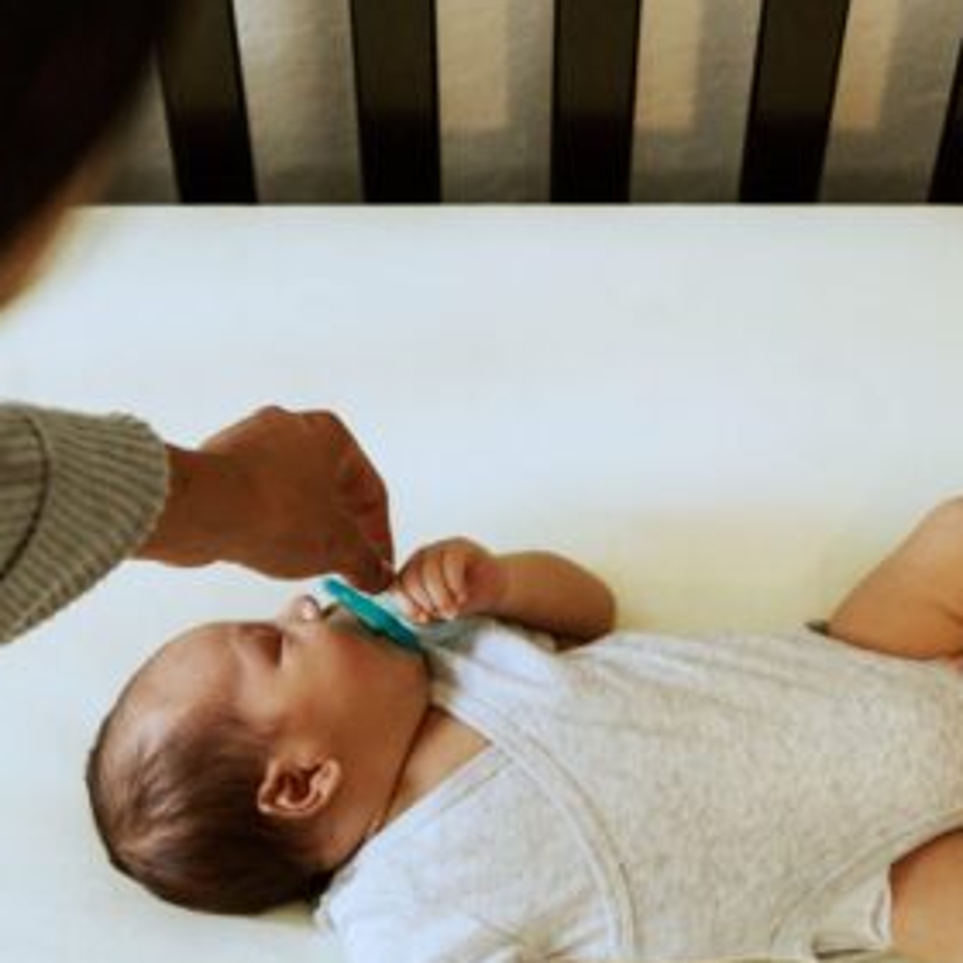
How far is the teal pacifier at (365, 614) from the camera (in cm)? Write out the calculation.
Endpoints: (319, 582), (423, 647)
True size ≈ 6.7 cm
Size in pixels = √((423 - 319)² + (647 - 582)²) = 123 px
Focal length ≈ 1960 px
Depth = focal length · true size / size in pixels = 1960 · 6.7 / 123 = 106.8 cm
